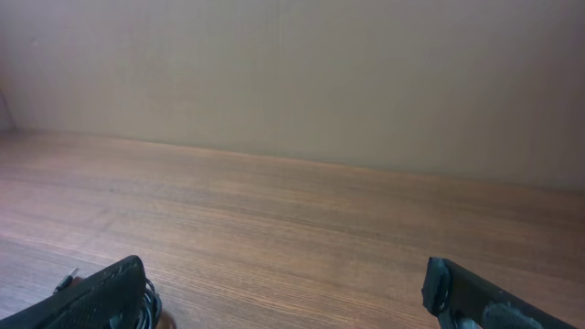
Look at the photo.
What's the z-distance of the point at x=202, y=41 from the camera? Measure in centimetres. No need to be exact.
63
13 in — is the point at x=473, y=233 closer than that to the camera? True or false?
False
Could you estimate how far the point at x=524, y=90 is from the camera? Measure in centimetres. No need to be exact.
50
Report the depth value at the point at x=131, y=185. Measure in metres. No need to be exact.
0.54
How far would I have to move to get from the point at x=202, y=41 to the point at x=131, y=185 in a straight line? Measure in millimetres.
329
